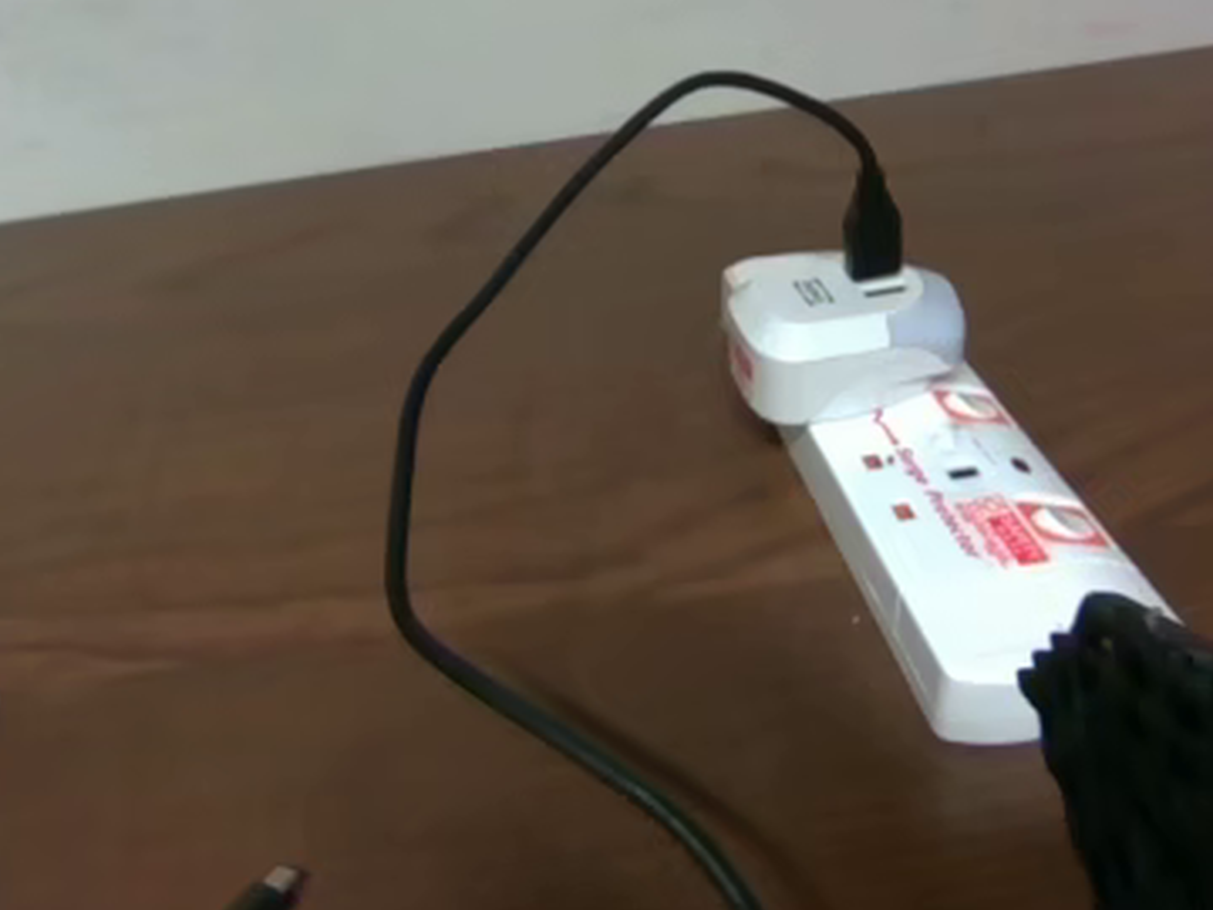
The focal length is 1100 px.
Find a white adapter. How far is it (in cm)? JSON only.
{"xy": [975, 544], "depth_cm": 28.0}
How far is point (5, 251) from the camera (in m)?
0.589
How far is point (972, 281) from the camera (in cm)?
42.7
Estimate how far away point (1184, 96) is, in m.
0.538
